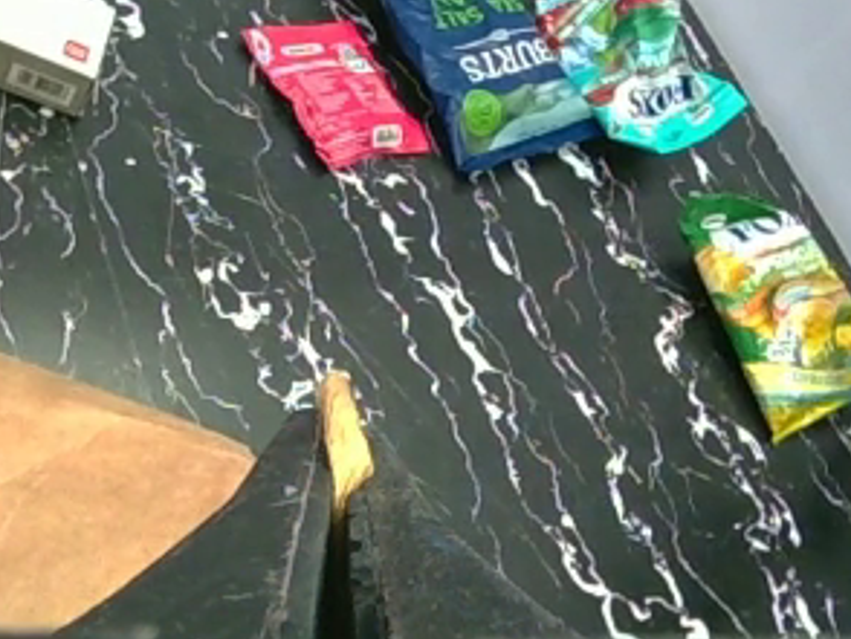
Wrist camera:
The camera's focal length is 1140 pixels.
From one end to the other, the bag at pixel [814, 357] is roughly 147 millimeters.
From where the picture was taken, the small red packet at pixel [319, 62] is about 686 millimeters away.
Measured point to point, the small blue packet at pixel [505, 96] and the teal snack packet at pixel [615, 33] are 132 millimeters apart.
